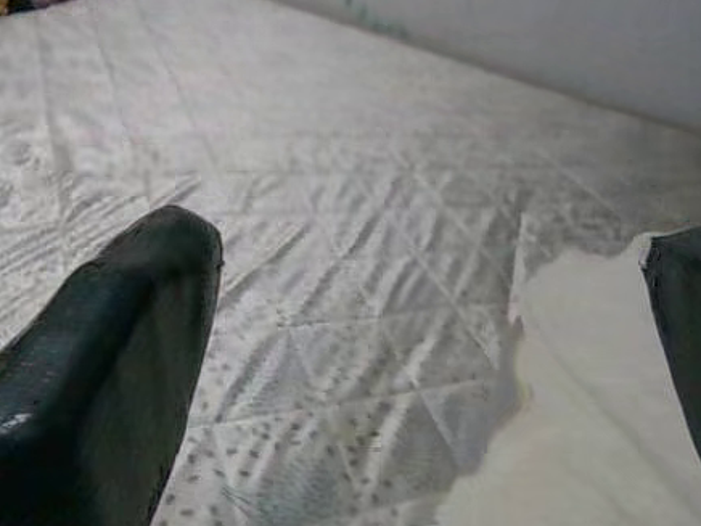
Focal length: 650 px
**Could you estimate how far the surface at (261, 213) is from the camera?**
About 79.5 centimeters from the camera.

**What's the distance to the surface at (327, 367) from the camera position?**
61.7 centimeters from the camera.

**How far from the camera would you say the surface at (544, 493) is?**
The camera is 39.8 centimeters from the surface at (544, 493).

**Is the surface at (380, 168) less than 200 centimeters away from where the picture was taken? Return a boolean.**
True

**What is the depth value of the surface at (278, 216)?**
Close to 79.6 centimeters.

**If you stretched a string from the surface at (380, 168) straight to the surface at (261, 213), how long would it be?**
approx 21.9 centimeters

